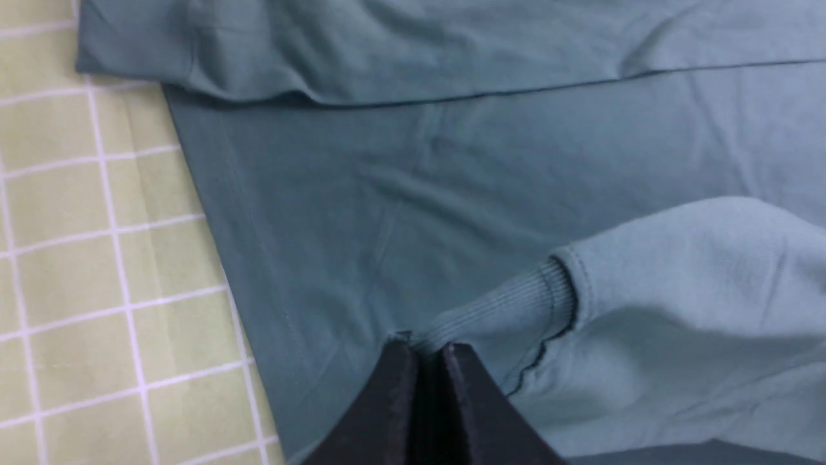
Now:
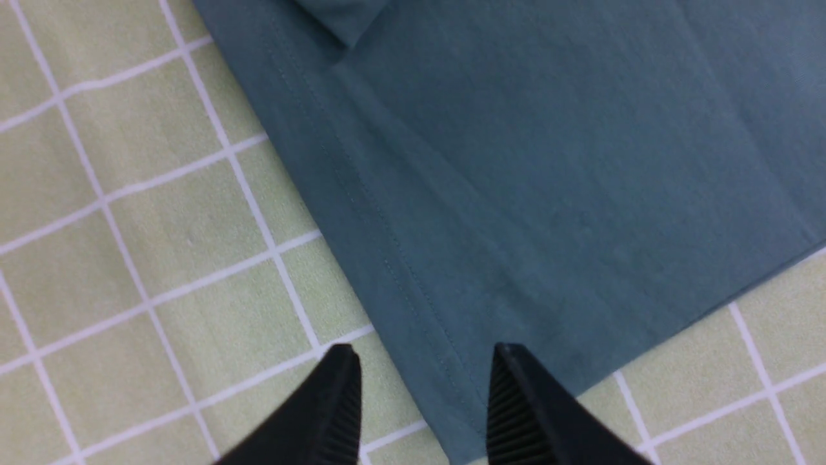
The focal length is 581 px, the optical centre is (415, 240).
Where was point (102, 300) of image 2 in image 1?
out of view
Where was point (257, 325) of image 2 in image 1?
out of view
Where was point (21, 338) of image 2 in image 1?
out of view
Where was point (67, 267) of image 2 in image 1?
out of view
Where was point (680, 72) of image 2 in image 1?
out of view
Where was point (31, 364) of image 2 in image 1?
out of view
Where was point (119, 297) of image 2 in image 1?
out of view
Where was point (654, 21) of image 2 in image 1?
out of view
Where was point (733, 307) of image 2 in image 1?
out of view
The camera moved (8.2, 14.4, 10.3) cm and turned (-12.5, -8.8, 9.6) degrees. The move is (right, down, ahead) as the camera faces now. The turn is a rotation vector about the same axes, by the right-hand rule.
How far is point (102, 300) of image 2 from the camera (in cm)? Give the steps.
In image 1: out of view, so can't triangulate
Depth ≈ 20.6 cm
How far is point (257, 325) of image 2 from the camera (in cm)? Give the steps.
In image 1: out of view, so can't triangulate
Depth ≈ 20.6 cm
